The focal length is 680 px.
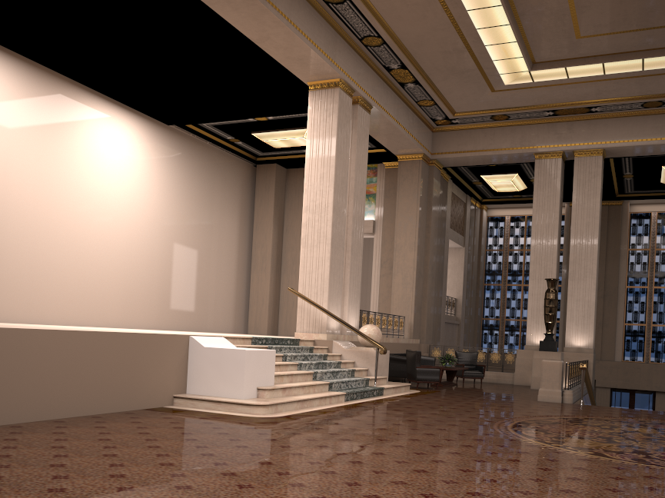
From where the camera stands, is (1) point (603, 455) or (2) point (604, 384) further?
(2) point (604, 384)

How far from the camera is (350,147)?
1534 centimetres

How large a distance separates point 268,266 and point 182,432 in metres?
14.6

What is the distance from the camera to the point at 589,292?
17879 millimetres

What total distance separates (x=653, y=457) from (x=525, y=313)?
63.4 ft

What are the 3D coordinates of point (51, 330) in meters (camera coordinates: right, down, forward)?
(-3.00, 0.87, 7.17)

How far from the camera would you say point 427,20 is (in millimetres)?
13847

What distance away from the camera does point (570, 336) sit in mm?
17892

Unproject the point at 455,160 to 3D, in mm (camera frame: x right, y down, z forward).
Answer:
(3573, -2550, 20121)

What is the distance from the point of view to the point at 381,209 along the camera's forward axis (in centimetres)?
2074

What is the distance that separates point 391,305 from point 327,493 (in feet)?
49.5

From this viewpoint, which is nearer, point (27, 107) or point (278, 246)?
point (27, 107)

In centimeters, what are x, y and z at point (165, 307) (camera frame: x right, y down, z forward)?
(-444, 156, 1796)

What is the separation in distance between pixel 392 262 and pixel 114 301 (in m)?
8.18

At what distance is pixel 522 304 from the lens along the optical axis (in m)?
25.7

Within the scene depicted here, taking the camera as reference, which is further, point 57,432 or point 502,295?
point 502,295

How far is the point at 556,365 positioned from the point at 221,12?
347 inches

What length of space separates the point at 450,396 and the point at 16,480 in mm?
9908

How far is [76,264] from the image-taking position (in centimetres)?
1520

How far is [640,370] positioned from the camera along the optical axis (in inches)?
897

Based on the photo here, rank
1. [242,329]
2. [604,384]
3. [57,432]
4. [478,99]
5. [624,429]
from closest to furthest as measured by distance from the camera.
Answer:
1. [57,432]
2. [624,429]
3. [478,99]
4. [242,329]
5. [604,384]

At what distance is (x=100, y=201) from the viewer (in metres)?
16.0

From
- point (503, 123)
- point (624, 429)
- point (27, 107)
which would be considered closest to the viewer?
point (624, 429)
